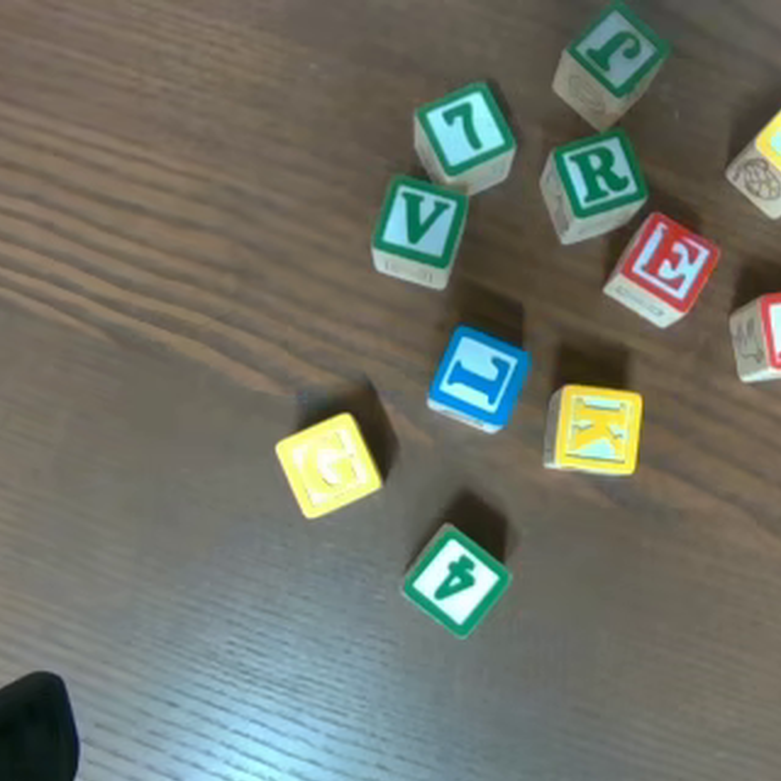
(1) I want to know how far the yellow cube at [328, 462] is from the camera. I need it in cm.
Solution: 28.7
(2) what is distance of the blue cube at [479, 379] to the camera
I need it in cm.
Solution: 29.1
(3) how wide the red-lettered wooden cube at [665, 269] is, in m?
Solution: 0.032
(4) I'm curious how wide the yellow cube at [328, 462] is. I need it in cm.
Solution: 2.9
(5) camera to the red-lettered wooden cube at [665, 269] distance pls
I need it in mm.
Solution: 296
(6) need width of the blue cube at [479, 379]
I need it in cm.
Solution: 3.1
